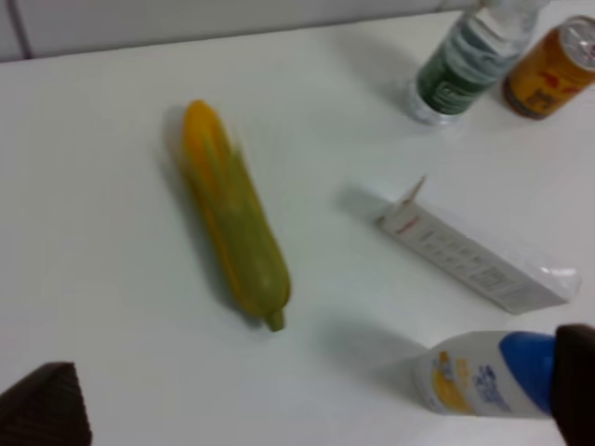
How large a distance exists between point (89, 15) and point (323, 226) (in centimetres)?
24.5

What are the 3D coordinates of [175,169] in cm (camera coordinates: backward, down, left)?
(-43.8, -4.4, 9.9)

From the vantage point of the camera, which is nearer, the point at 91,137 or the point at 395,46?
the point at 91,137

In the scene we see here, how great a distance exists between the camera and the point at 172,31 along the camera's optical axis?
482 millimetres

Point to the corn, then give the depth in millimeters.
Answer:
(232, 218), 392 millimeters

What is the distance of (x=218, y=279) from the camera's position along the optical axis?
0.420m

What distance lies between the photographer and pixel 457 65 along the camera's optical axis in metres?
0.465

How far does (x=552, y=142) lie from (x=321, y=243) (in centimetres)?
29.0

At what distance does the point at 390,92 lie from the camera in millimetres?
532

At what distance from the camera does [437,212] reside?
41.6cm

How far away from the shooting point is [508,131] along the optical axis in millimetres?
568

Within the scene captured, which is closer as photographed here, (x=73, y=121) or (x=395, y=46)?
(x=73, y=121)

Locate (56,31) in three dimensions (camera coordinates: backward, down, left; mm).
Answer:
(-440, -151, 191)

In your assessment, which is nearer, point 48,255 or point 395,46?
point 48,255

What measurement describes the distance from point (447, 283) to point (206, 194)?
0.220 meters

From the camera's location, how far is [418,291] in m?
0.471

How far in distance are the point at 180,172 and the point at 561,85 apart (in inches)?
13.77

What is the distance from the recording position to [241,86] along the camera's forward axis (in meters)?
0.482

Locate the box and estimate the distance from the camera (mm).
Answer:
(474, 264), 444 mm
